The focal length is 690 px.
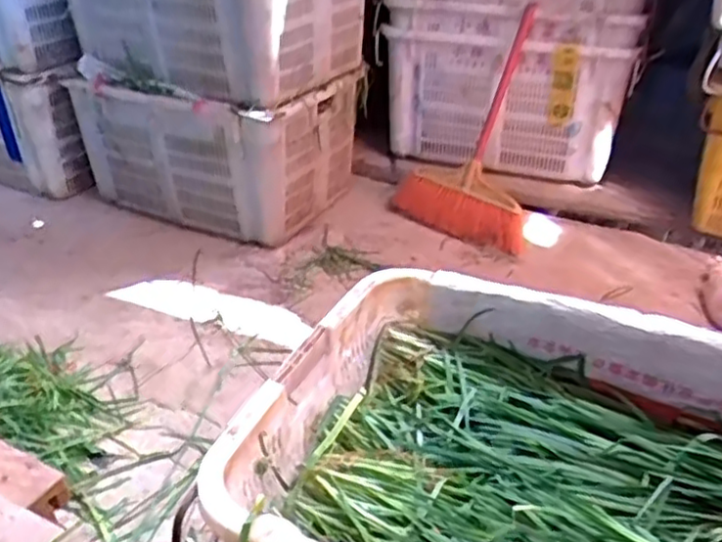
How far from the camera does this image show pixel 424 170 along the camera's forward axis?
1.728 metres

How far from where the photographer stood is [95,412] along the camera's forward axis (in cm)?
117.3

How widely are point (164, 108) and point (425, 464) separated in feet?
3.458

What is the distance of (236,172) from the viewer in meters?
1.522

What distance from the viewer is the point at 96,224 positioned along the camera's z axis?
1.713m

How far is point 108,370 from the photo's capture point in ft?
4.134

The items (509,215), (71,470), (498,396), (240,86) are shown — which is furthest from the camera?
(509,215)

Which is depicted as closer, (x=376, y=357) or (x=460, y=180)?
(x=376, y=357)

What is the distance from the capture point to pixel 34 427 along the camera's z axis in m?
1.109

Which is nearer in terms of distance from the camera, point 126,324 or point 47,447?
point 47,447

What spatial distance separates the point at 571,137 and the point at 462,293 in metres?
0.994

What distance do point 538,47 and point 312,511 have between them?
1213 mm

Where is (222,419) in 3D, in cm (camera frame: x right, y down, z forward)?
(-23.1, 24.7, 115.8)

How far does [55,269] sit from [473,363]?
109.6cm

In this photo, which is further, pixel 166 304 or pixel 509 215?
pixel 509 215

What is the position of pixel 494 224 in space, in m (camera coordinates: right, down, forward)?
(0.316, -0.110, 1.641)

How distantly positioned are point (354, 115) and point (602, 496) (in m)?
1.208

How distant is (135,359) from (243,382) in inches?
8.48

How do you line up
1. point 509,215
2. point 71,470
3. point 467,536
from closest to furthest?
point 467,536
point 71,470
point 509,215

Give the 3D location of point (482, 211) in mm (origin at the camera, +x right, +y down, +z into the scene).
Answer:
(289, -140, 1647)

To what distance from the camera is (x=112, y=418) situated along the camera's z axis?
3.826 ft

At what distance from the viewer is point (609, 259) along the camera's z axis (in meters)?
1.623

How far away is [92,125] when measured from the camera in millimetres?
1641
